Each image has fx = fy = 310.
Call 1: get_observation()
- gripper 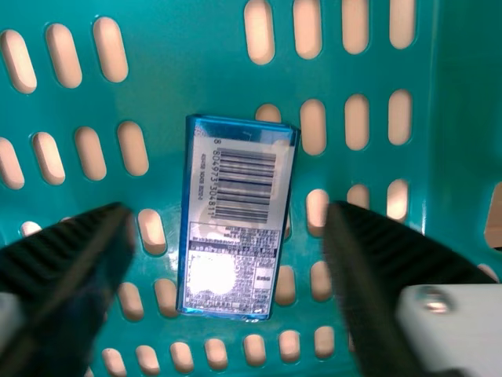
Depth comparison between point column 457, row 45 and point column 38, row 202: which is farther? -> point column 38, row 202
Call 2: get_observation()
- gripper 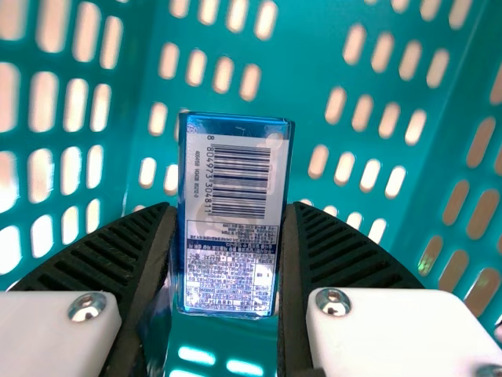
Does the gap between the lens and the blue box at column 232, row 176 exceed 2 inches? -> yes
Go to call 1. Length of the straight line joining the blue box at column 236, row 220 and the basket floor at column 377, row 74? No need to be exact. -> 3 inches
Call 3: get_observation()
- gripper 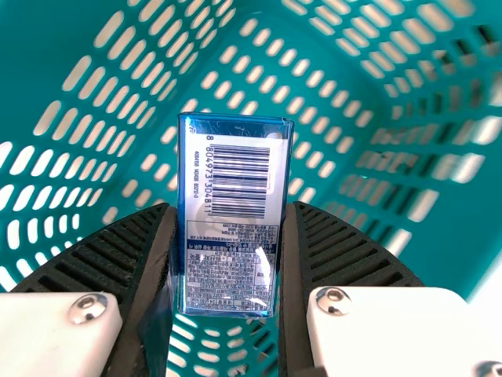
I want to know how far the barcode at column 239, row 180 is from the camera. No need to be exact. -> 4 inches
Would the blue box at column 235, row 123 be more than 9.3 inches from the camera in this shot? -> no
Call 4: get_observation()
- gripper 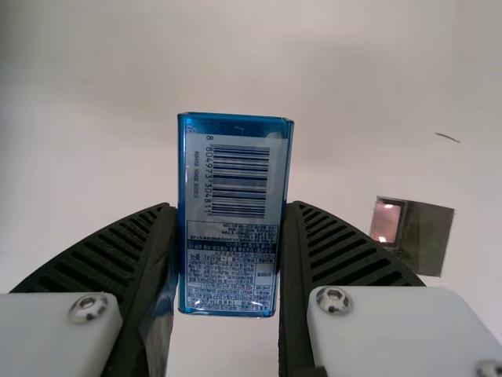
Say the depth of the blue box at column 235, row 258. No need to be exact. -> 5 inches
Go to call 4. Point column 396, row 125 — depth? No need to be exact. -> 9 inches
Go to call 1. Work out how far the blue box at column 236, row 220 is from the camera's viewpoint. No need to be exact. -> 4 inches
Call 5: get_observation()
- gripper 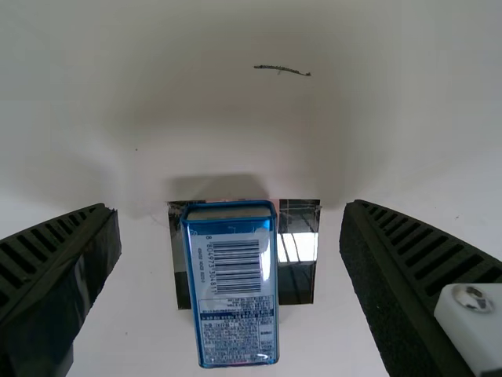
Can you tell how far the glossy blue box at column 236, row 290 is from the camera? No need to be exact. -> 5 inches
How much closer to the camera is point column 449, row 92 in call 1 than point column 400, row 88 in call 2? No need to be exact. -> 3 inches
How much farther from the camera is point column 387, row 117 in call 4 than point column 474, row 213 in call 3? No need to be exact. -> 3 inches
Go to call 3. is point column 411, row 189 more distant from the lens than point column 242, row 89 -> no
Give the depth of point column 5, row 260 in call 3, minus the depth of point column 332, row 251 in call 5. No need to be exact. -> 3 inches
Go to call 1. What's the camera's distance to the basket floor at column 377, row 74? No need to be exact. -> 5 inches
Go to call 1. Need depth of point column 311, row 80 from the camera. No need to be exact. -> 5 inches
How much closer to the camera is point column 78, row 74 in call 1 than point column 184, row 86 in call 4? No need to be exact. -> 4 inches
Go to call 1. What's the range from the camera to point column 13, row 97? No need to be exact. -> 5 inches
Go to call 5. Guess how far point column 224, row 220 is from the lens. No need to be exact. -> 5 inches
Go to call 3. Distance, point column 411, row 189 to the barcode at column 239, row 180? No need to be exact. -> 6 inches
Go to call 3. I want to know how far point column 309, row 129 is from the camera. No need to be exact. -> 13 inches
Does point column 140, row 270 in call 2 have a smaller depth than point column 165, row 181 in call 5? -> yes
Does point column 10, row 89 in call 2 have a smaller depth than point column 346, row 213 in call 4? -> yes
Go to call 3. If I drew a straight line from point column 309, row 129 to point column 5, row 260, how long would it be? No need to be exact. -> 12 inches
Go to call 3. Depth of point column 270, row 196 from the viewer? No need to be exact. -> 4 inches
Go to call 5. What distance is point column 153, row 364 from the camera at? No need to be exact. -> 7 inches
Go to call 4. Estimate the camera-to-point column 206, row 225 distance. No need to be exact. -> 4 inches
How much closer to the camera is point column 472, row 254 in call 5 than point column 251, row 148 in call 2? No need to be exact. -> 1 inch
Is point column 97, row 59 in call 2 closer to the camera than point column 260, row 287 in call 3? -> no
